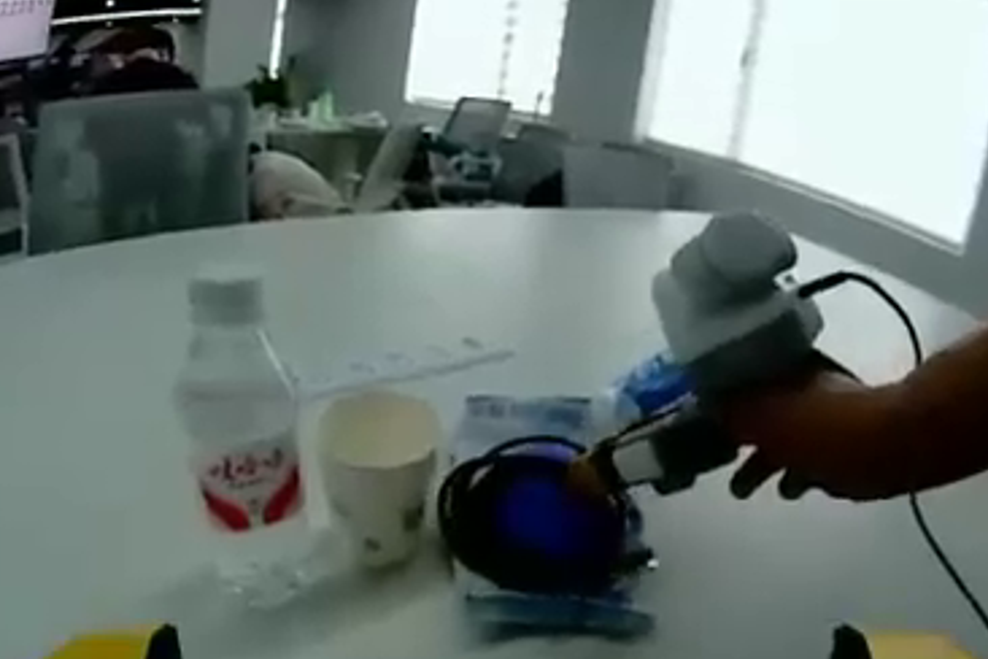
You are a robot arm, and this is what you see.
In the real world, how long is the paper cup in inches? Roughly is fine. Write numbers in words.
Answer:
Four inches
